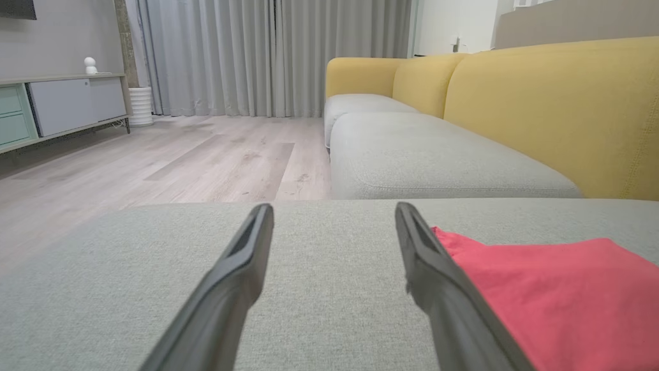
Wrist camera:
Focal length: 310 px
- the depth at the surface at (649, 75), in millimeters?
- roughly 618 mm
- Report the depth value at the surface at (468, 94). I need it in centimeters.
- roughly 140.3 cm
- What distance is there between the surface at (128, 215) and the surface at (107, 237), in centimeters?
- roughly 7.0 cm
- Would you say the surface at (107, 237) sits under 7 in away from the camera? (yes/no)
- no
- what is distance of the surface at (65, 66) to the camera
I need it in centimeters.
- roughly 230.9 cm
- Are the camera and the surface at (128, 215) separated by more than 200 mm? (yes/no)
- yes
